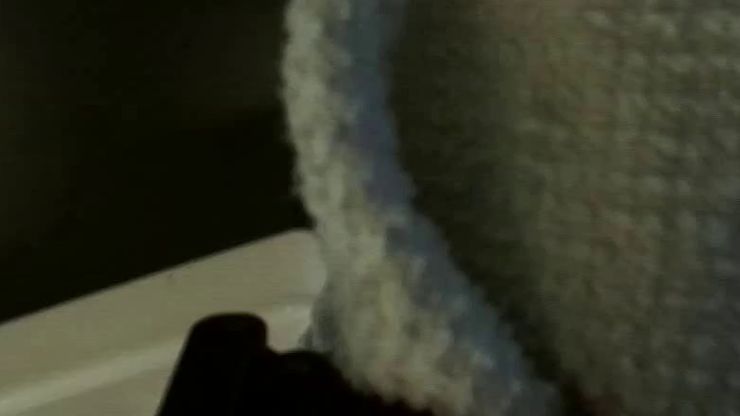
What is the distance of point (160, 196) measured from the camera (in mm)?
387

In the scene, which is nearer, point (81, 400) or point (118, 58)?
point (118, 58)

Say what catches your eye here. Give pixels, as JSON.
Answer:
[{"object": "cloth", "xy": [686, 126]}]

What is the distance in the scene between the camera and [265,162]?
38.1 centimetres

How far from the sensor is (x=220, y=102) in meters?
0.357

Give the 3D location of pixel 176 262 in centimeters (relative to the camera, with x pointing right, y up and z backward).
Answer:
(-11.3, -3.2, -41.3)

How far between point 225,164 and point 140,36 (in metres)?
0.080

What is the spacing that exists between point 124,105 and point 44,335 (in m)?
0.133

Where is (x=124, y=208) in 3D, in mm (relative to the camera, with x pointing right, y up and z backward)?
(-136, 0, -390)

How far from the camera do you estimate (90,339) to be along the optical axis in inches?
14.47

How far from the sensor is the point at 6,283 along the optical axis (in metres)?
0.413

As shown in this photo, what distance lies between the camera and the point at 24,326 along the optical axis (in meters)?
0.390

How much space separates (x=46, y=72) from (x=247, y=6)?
4.01 inches

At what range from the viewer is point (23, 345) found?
377mm

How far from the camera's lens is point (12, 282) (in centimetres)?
41.3

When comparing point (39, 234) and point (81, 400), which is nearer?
point (39, 234)

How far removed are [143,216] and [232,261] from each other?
5.6cm

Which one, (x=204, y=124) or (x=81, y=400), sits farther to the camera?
(x=81, y=400)
